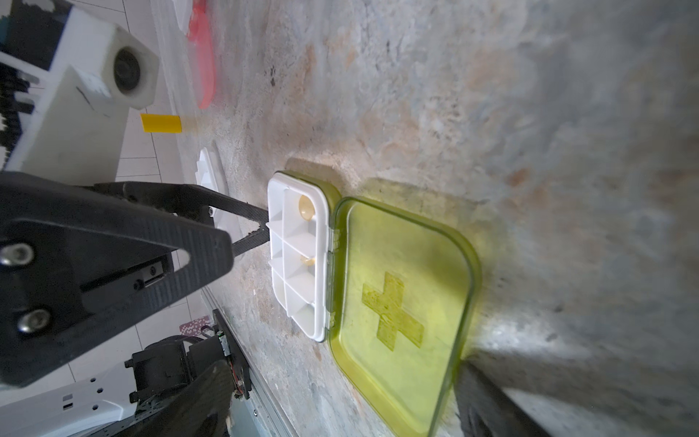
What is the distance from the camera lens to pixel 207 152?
30.7 centimetres

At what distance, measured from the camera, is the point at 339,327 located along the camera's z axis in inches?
6.21

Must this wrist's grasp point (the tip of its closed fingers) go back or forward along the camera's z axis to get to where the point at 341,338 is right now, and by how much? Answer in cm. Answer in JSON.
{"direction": "forward", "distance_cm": 6.5}

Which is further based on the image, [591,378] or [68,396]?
[68,396]

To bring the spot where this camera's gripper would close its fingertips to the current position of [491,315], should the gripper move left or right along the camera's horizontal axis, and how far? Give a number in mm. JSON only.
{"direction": "right", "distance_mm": 51}

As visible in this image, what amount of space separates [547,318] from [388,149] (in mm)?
76

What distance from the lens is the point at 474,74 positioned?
7.3 centimetres

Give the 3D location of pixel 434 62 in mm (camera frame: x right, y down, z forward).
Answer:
(32, -53, 82)

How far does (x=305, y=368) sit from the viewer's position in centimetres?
21.8

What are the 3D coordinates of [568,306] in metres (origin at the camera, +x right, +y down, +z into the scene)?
(0.062, 0.019, 0.066)

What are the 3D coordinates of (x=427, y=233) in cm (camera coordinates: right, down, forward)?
(3.5, 0.1, 9.6)

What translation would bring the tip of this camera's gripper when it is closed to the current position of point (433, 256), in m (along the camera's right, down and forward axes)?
(0.036, -0.042, 0.001)

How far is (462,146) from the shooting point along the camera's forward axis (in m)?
0.080

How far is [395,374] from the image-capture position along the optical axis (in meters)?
0.125

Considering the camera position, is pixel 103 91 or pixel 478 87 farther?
pixel 103 91

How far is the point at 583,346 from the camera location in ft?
0.214

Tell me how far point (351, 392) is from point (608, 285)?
0.147 m

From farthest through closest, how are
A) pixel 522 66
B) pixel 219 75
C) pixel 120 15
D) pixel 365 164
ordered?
pixel 120 15 > pixel 219 75 > pixel 365 164 > pixel 522 66

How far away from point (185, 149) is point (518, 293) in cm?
57.4

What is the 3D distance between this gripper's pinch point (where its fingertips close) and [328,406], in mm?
129

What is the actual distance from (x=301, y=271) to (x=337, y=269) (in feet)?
0.133

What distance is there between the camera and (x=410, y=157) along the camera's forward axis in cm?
9.6

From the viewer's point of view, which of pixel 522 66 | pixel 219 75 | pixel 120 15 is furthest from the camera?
pixel 120 15

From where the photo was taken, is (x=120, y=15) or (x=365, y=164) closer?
(x=365, y=164)

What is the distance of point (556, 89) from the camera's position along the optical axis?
60 millimetres

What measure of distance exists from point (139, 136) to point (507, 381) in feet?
2.570
